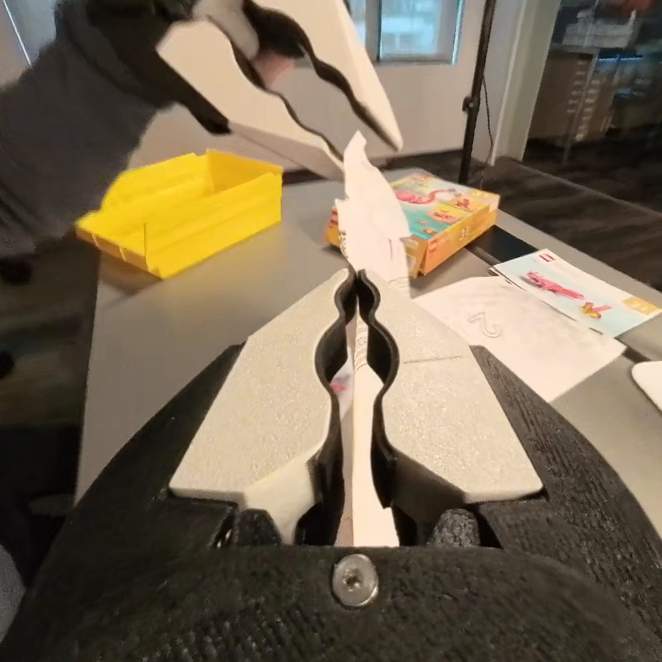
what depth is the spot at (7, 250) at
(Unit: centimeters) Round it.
Somewhere near 34 centimeters.
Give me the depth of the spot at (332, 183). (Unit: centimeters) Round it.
Around 94 centimeters.
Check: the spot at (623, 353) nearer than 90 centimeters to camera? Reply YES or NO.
YES
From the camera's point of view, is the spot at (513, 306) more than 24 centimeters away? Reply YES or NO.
YES
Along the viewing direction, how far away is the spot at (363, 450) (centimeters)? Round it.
About 23 centimeters from the camera.
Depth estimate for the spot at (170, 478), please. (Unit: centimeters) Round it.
It's 7 centimeters away.
